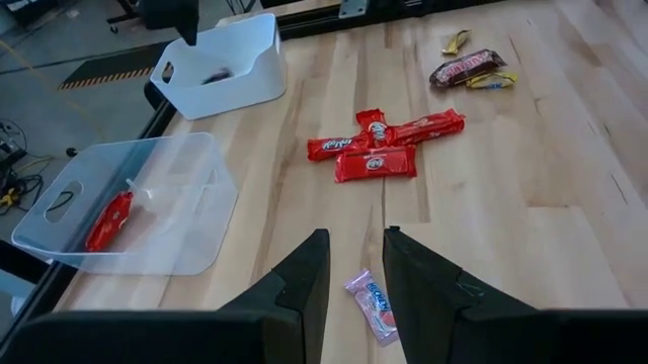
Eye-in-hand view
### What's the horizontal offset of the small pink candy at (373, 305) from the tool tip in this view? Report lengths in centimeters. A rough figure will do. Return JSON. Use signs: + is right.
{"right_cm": 3}

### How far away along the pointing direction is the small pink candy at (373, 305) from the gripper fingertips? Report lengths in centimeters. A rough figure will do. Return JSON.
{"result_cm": 13}

